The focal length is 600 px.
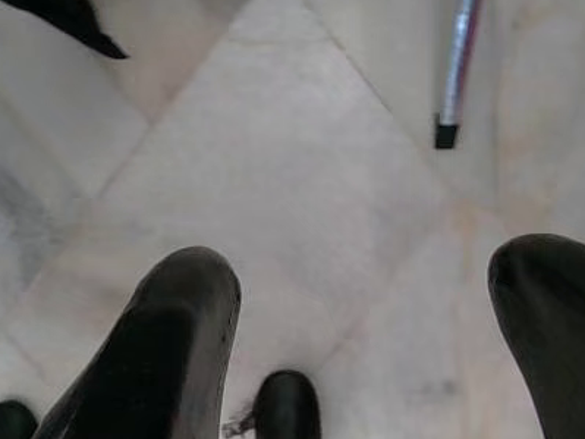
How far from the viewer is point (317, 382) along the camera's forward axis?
2.050ft

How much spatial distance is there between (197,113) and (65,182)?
0.550 feet

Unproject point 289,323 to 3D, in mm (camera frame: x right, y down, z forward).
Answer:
(-4, 112, 629)

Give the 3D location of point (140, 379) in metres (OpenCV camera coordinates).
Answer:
(-0.016, 0.017, 0.060)

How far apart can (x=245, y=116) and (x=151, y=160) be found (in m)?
0.11

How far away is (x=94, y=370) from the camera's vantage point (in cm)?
6.1

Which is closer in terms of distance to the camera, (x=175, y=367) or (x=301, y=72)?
(x=175, y=367)

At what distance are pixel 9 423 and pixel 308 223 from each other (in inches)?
15.46

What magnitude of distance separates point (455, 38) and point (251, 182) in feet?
0.86

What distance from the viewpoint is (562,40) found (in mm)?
640

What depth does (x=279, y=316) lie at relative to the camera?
24.79 inches

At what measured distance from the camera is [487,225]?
0.63 metres

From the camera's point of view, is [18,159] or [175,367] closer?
[175,367]

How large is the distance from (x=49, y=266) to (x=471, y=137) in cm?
47.4

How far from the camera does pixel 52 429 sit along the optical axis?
2.29 inches

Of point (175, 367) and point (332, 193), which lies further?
point (332, 193)

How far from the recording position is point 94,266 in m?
0.63

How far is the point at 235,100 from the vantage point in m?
0.64

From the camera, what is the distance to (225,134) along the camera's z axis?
635 millimetres

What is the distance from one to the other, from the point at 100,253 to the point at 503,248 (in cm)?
57.1

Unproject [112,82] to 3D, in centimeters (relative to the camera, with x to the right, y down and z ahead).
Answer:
(-20.3, -15.2, 66.8)
